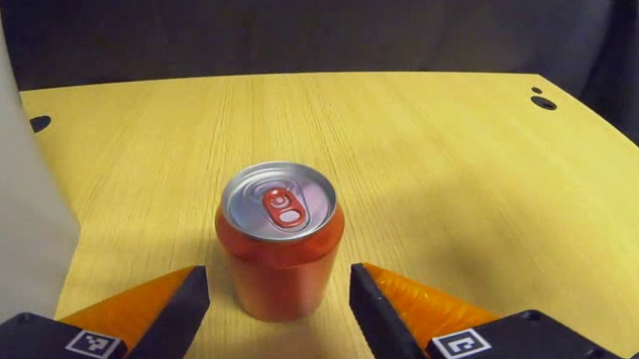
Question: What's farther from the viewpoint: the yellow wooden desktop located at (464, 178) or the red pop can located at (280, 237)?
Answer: yellow wooden desktop

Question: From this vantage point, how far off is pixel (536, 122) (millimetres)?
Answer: 434

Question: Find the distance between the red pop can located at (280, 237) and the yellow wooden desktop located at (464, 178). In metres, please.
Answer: 0.262

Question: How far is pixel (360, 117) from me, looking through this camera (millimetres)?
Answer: 414

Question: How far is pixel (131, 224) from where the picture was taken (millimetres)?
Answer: 250

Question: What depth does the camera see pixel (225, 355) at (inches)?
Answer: 7.0

